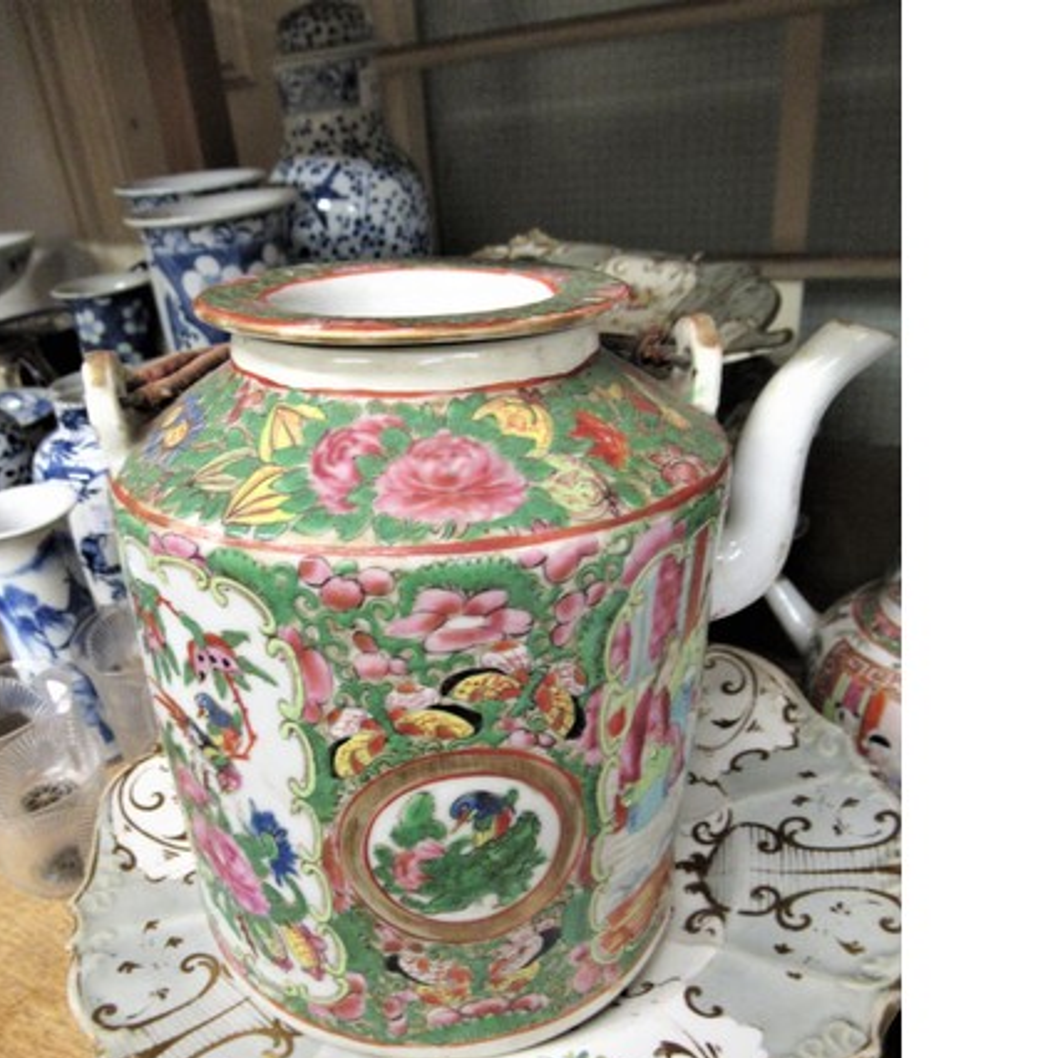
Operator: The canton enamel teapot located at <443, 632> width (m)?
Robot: 0.170 m
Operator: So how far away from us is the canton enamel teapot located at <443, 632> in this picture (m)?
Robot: 0.296 m from the camera.
